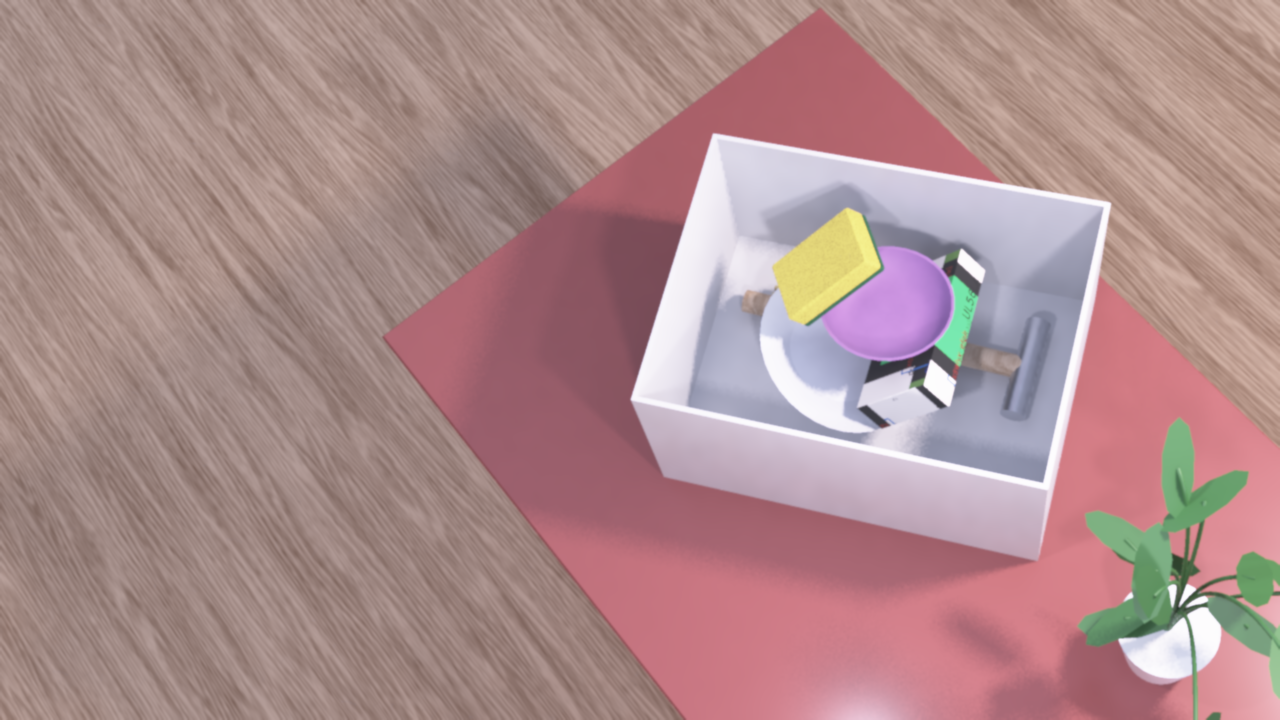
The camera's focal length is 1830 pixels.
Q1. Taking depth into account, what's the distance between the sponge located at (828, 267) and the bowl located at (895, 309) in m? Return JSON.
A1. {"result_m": 0.10}

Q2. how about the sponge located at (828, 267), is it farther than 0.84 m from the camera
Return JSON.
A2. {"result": true}

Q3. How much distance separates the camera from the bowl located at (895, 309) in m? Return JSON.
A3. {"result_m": 1.86}

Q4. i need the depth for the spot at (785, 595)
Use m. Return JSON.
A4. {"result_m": 1.89}

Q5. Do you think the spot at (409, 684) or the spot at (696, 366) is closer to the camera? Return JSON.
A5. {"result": "spot at (696, 366)"}

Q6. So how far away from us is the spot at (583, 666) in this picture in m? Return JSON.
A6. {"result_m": 2.65}

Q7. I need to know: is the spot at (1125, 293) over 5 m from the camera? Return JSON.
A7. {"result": false}

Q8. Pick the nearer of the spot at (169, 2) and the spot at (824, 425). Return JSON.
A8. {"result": "spot at (824, 425)"}

